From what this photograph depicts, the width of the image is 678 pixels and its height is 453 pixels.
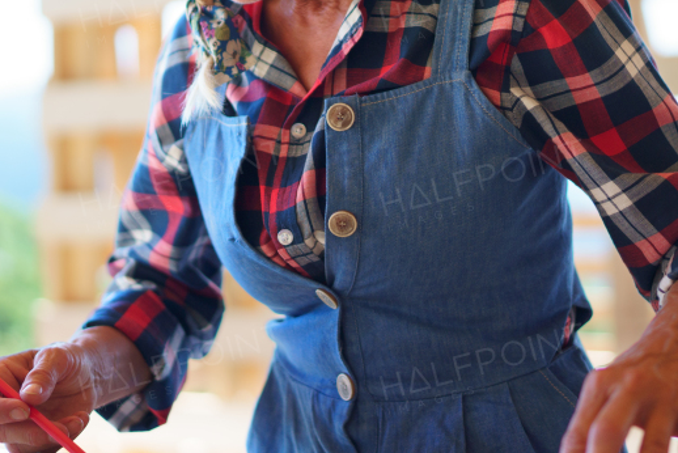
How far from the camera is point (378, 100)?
4.55 feet

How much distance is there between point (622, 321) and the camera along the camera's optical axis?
11.8ft

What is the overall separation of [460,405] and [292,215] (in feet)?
0.96

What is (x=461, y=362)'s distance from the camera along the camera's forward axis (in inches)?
56.6

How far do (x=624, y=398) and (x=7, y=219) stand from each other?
18.4 m

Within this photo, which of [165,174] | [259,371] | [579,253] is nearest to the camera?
[165,174]

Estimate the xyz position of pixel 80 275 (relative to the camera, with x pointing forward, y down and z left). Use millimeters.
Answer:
(4668, 179, 967)

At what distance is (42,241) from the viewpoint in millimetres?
4613

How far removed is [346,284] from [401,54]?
274 millimetres

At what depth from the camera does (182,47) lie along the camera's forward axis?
170 centimetres

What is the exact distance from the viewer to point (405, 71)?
1387 mm

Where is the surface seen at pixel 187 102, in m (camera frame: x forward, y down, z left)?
(1.62, -0.16, 0.20)

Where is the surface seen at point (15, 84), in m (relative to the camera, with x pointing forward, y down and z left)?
(19.63, -2.27, 5.17)

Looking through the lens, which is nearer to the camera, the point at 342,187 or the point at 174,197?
the point at 342,187

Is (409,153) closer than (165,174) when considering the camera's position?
Yes

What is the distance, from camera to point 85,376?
60.0 inches

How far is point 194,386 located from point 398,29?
351 cm

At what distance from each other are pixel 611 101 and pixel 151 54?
11.3 feet

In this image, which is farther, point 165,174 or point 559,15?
point 165,174

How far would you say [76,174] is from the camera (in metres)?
4.65

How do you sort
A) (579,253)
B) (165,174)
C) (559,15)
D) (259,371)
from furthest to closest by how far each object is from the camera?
(579,253)
(259,371)
(165,174)
(559,15)

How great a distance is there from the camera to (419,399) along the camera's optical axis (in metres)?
1.46

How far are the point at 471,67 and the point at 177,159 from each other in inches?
19.4
